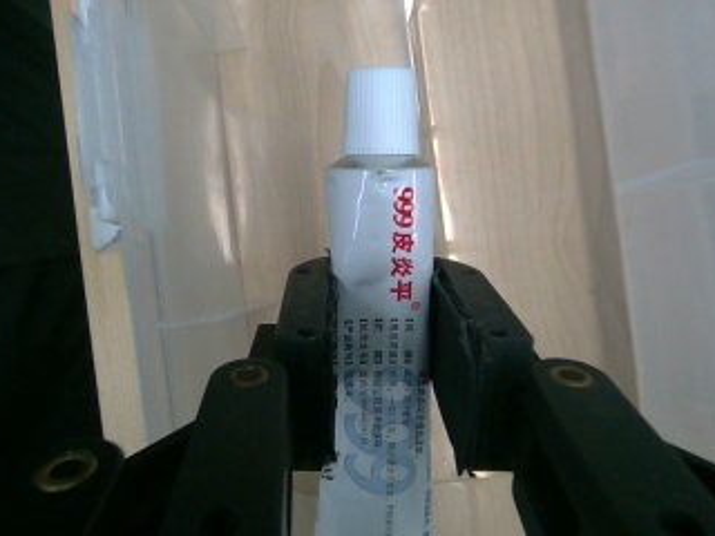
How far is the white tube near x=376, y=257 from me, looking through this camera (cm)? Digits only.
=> 9.3
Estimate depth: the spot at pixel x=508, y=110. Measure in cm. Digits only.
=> 22.3
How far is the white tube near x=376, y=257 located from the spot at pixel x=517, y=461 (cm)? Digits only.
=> 4.2
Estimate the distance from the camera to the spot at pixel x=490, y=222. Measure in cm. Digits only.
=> 22.4
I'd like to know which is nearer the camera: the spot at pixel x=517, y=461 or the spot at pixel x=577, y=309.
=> spot at pixel x=517, y=461
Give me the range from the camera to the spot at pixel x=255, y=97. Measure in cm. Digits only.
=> 22.1
